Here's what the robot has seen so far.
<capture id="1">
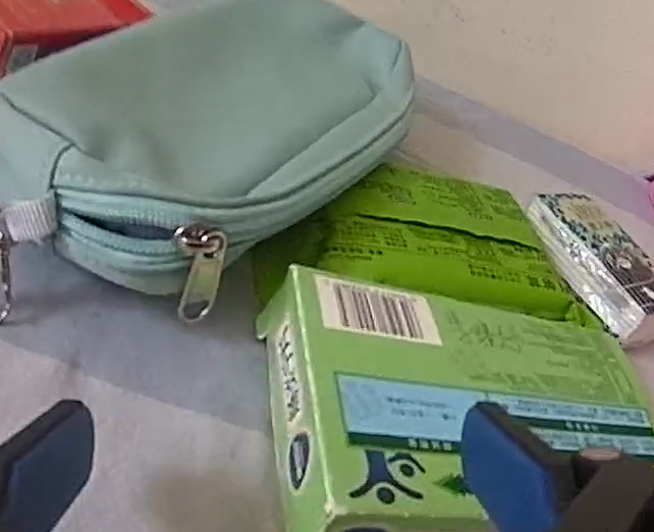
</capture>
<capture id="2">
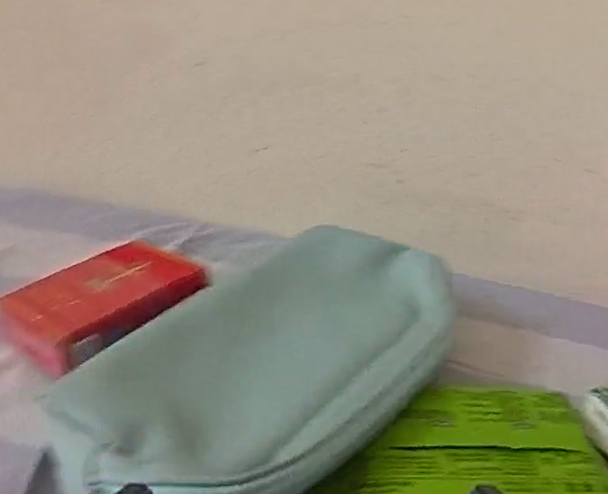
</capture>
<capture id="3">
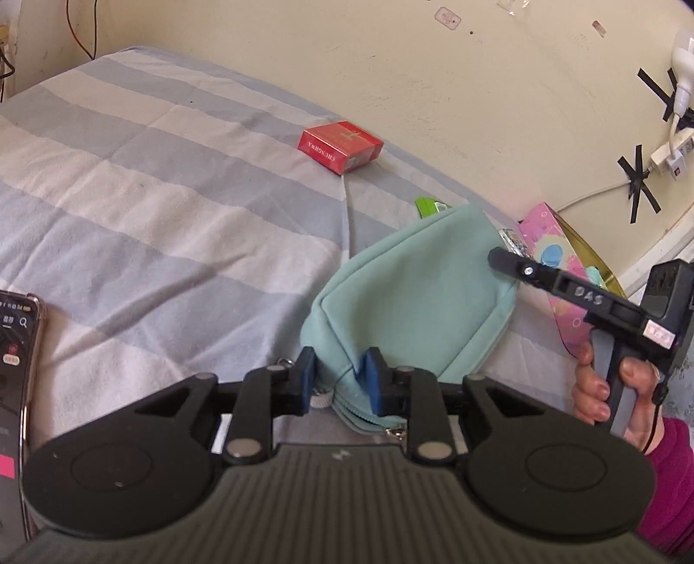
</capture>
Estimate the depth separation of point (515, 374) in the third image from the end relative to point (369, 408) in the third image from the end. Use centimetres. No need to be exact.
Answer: ~3 cm.
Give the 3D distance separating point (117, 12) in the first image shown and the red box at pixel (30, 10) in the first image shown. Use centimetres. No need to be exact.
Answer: ~4 cm.
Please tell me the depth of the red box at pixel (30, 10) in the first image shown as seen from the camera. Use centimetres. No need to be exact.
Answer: ~26 cm.
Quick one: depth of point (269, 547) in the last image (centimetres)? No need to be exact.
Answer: ~4 cm.
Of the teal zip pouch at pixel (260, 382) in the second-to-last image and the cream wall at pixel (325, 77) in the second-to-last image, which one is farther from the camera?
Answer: The cream wall.
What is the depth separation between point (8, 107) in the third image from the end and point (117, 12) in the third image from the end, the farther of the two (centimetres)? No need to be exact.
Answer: ~10 cm.
